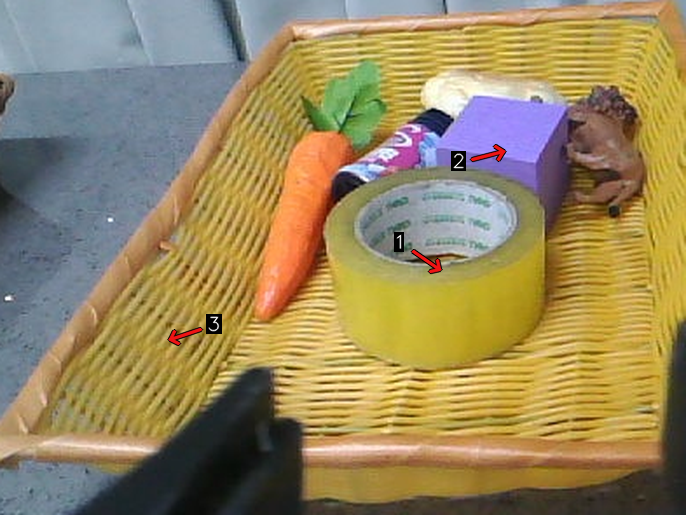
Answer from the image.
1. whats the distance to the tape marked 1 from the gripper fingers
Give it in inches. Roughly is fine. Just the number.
11
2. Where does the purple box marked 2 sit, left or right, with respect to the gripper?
right
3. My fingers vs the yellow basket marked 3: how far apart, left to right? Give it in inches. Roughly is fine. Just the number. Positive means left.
+6
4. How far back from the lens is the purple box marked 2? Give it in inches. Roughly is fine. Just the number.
19
